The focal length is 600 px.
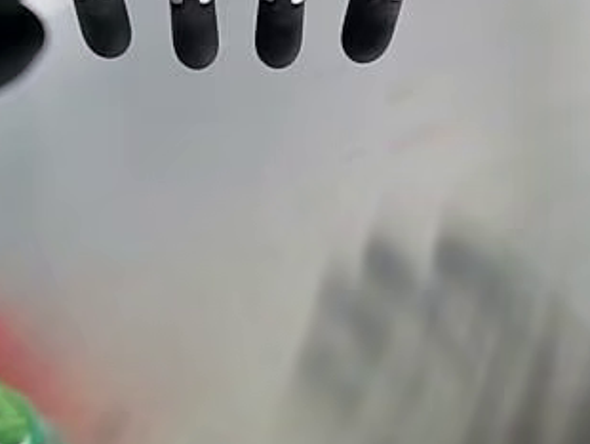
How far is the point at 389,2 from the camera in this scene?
152mm

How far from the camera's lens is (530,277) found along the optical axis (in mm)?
307

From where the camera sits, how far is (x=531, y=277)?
30.7 cm

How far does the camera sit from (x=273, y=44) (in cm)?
18.0

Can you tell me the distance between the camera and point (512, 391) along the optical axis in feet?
0.953
